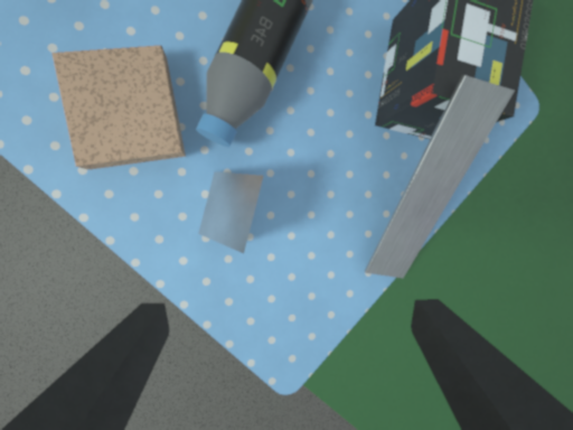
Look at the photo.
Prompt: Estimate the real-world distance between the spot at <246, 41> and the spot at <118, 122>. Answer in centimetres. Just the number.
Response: 11.8

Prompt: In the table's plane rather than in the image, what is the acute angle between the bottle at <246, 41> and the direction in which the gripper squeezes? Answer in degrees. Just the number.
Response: 64

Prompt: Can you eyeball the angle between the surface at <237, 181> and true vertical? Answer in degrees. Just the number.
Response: 31

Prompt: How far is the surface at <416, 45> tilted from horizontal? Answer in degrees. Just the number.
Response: 90

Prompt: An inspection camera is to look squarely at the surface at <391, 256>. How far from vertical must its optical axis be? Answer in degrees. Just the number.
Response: 31

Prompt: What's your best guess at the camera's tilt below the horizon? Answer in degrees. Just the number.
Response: 79

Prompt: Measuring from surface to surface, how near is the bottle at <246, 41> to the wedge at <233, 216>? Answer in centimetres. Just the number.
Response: 2.2

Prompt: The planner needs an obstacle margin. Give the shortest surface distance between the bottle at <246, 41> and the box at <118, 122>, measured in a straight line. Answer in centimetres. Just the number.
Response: 1.5

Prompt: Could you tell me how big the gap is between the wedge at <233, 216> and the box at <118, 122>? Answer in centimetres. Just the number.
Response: 2.8

